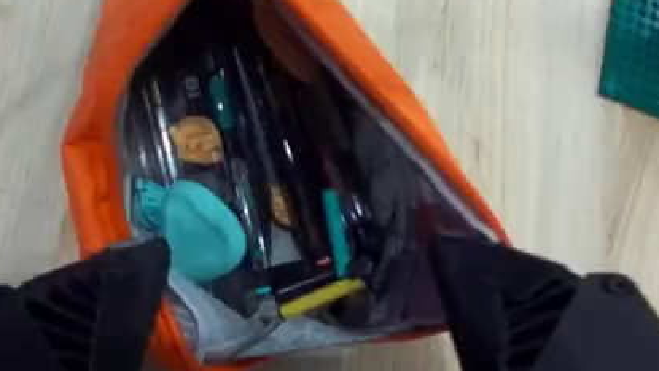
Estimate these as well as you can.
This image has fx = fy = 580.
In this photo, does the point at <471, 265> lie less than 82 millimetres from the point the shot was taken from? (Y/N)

N

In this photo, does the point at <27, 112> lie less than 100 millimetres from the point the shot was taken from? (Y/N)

N

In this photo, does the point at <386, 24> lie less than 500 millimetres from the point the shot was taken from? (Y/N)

Y

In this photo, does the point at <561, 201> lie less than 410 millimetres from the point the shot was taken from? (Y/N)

Y

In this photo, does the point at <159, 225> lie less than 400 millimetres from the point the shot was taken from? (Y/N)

Y

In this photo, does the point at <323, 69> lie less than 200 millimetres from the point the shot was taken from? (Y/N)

N

